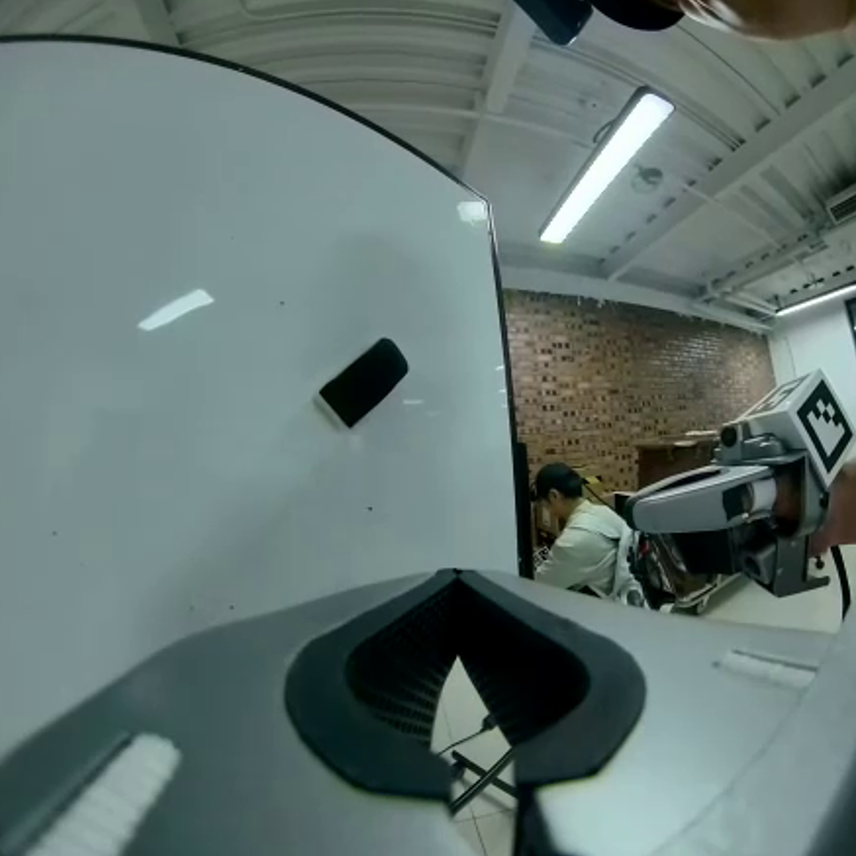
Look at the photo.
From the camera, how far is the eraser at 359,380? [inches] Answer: 13 inches.
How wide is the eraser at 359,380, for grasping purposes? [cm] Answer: 5 centimetres.
